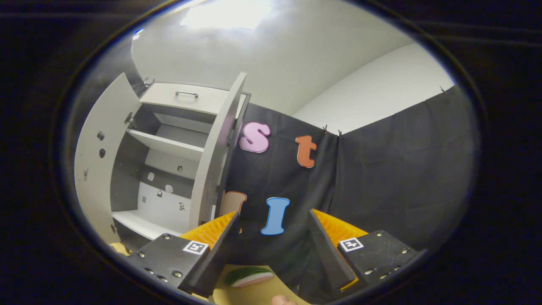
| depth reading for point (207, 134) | 28.3 in. |
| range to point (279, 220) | 31.3 in. |
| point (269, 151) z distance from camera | 35.1 in. |
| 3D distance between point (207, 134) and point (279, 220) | 29.8 in. |
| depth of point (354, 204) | 27.4 in. |
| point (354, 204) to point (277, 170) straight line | 22.5 in. |
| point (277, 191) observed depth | 33.0 in. |
